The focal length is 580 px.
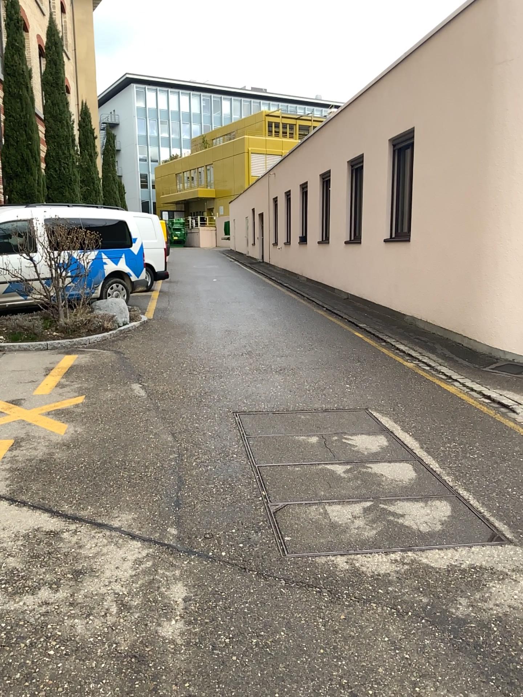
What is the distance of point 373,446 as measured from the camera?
167 inches

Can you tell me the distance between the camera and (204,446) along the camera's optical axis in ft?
13.7

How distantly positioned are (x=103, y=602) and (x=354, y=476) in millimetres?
1851

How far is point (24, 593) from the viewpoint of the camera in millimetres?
2439

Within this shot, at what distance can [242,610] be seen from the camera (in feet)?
7.82

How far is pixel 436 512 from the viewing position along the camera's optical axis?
329 cm

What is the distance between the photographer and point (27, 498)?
3.31 m

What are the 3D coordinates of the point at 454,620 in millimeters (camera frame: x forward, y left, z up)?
(2361, -791, -1139)

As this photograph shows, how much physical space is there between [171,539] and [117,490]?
26.7 inches

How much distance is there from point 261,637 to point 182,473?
1.61m

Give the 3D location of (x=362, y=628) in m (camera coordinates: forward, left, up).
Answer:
(2.30, -0.40, -1.14)

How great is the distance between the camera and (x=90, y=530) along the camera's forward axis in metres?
2.97

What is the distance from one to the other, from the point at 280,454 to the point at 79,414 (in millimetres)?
1779

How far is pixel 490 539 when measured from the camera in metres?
3.01

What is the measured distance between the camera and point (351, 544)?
9.61 feet

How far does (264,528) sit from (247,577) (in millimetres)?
462

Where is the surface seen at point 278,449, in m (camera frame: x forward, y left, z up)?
(4.20, -0.13, -0.78)
